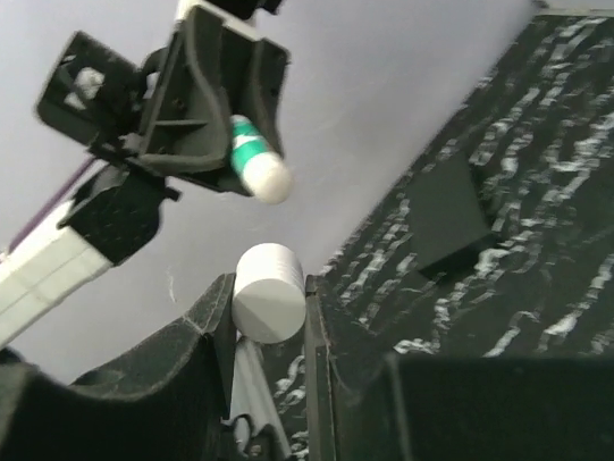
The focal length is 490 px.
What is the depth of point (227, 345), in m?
0.120
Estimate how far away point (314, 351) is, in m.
0.092
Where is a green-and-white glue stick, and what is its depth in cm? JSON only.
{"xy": [258, 164], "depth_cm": 21.0}
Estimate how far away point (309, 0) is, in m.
0.706
